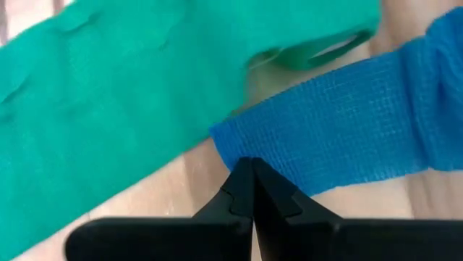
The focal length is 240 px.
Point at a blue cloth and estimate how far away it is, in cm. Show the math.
Position in the image: (362, 126)
Opposite edges: (336, 70), (387, 177)
Apparent size = sqrt((387 - 336)**2 + (177 - 70)**2) = 119 px
Physical size ~ 5.1 cm
Distance = focal length * physical size / apparent size = 240 * 5.1 / 119 = 10.3 cm
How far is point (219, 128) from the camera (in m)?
0.105
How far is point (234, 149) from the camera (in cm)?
10.5
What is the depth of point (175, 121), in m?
0.111
